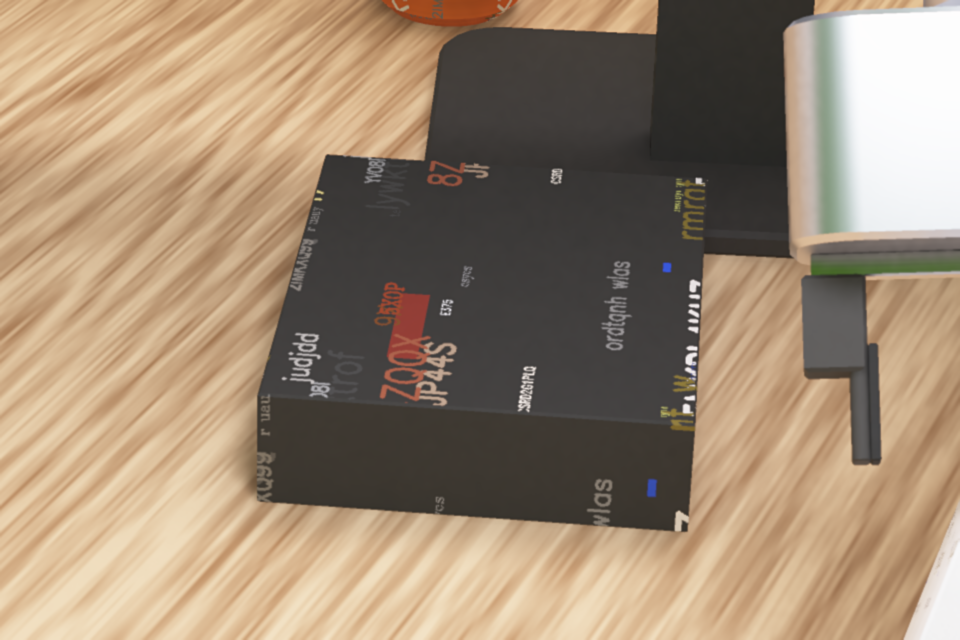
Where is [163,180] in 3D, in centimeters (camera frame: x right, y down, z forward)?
(-11.5, -5.1, 117.7)

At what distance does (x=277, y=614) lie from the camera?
0.94 meters

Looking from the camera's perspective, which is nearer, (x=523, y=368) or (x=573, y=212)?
(x=523, y=368)

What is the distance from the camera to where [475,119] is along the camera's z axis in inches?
47.53

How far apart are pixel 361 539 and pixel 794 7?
0.29 meters

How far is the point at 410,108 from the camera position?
123.7 centimetres

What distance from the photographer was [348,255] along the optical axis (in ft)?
3.44

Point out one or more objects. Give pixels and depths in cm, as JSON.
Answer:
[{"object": "box", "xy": [489, 345], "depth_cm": 100.0}]

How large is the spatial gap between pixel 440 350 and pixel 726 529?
0.340 ft

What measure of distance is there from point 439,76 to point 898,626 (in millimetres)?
377

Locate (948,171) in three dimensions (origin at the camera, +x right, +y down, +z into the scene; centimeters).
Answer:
(11.0, -3.5, 75.5)

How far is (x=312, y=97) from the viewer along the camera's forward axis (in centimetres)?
124.3

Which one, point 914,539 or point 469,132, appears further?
point 469,132

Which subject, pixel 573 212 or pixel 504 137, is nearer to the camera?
pixel 573 212

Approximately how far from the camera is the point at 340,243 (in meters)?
1.06

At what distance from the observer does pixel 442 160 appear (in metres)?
1.18

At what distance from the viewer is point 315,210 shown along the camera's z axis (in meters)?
1.08

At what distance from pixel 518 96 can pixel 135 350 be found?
225 mm
